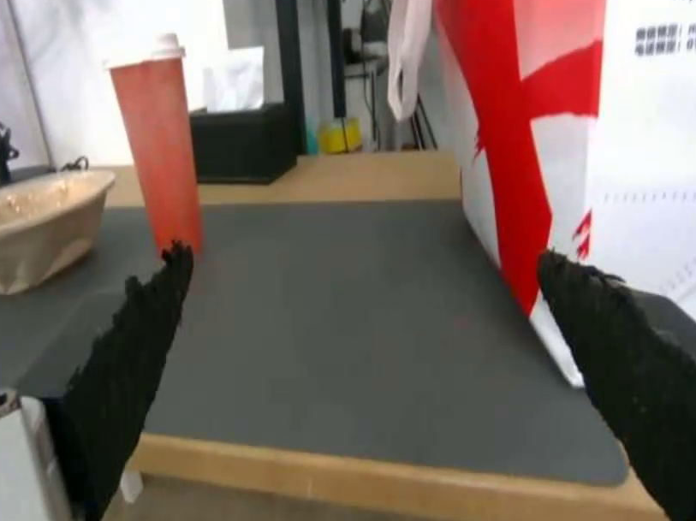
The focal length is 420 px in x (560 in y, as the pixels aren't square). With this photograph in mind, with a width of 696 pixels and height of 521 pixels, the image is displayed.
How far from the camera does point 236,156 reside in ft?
2.44

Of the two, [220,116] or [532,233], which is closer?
[532,233]

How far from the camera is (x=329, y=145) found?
3.693 feet

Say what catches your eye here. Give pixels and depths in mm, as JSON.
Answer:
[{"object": "red drink cup", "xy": [157, 159], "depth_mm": 458}, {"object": "beige paper bowl", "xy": [16, 226], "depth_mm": 409}, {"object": "white-and-red takeout bag", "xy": [605, 123], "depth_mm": 236}]

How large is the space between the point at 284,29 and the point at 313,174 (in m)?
0.34

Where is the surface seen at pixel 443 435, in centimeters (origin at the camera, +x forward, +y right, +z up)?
(25.6, 5.8, -8.1)

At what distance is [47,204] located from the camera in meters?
0.54

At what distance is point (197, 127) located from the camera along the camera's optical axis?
74.9cm

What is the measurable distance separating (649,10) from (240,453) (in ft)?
0.97

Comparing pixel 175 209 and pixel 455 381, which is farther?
pixel 175 209

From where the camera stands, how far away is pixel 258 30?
1.00 meters

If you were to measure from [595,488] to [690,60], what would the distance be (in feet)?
0.57

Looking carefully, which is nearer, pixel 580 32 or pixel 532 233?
pixel 580 32

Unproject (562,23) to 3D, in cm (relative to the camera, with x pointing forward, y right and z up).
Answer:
(24.2, 12.3, 10.2)

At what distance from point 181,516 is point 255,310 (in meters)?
1.04

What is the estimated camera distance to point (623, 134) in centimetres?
23.6

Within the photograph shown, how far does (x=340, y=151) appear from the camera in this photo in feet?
3.69

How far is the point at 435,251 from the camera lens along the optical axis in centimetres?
47.5
